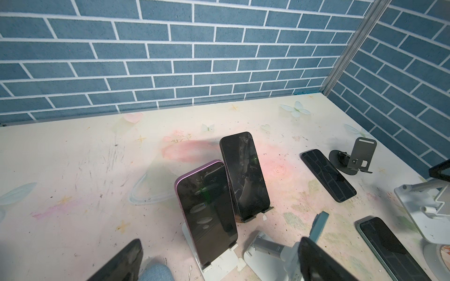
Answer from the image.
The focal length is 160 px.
Prompt: Is the purple-edged phone at pixel (207, 211) positioned less than 8.2 cm from the arm's fingertips?
A. No B. Yes
Response: A

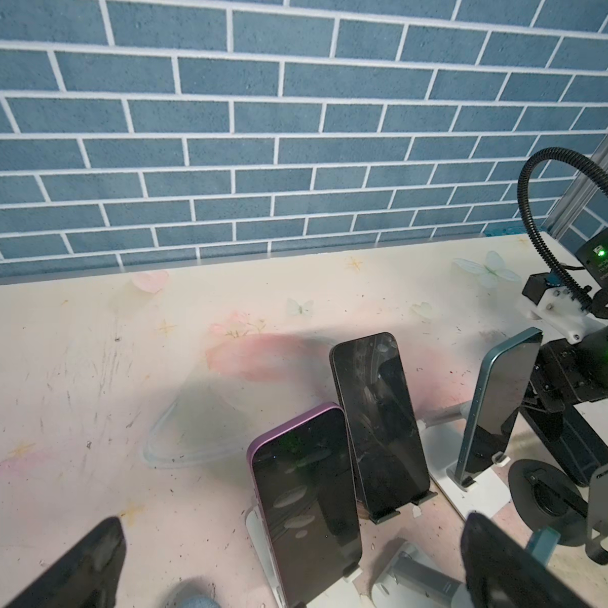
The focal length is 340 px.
Prompt: Is the teal phone at pixel (501, 401) positioned less than 10 cm from the arm's fingertips?
A. Yes B. No
Response: B

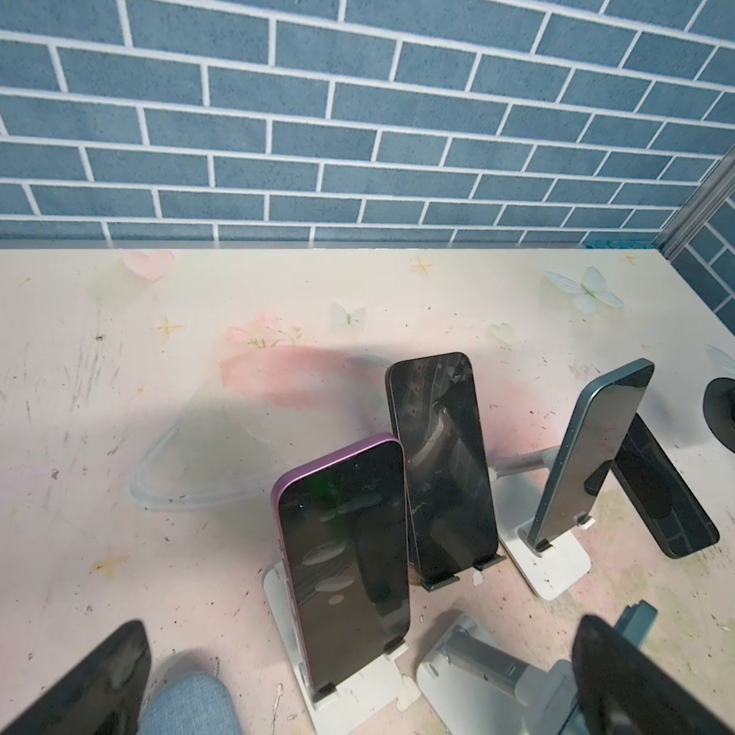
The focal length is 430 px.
Prompt: Is the purple phone at pixel (344, 552) positioned less than 17 cm from the arm's fingertips?
A. No B. Yes
Response: B

